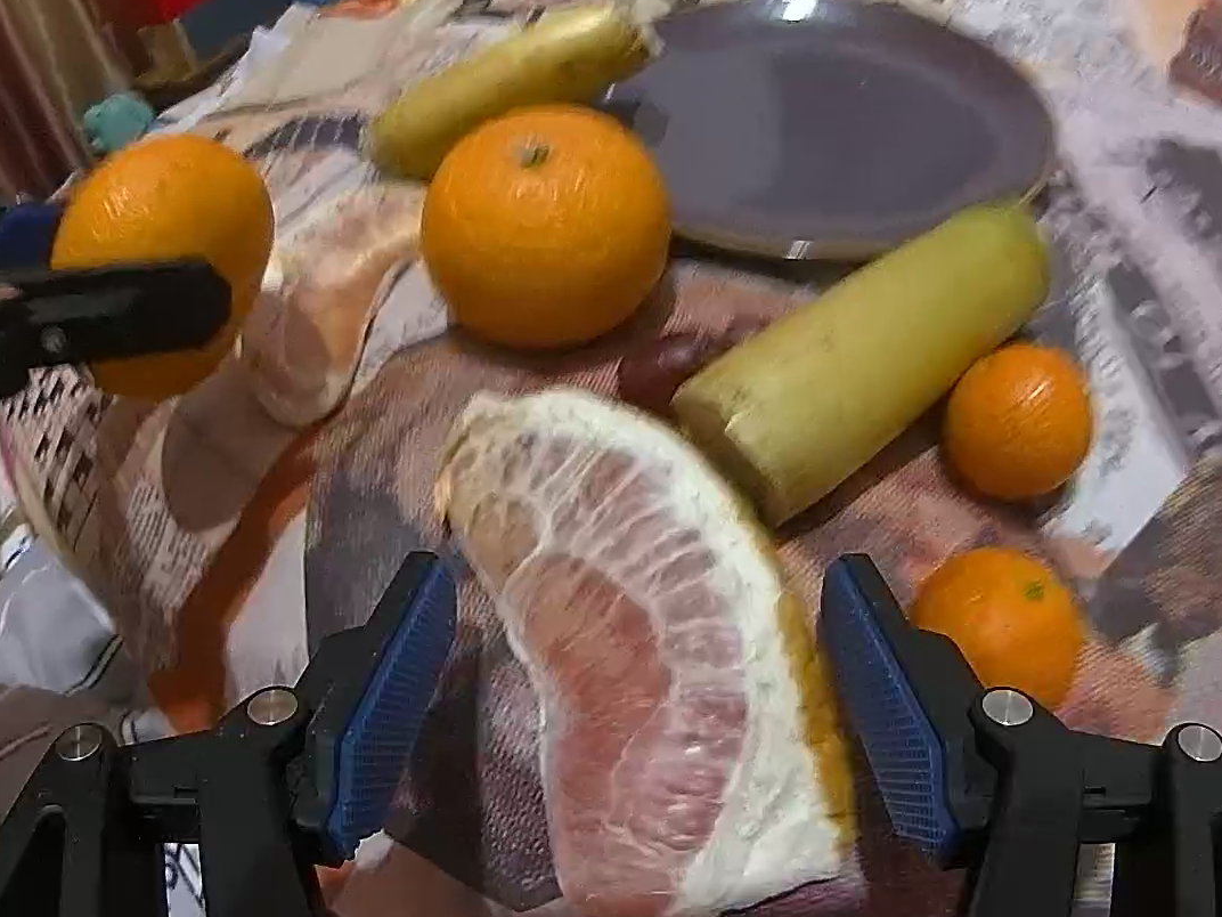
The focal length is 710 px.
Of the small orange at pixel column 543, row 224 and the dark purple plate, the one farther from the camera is the dark purple plate.
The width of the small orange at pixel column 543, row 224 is 0.062 m.
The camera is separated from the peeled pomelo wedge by 0.090 m.
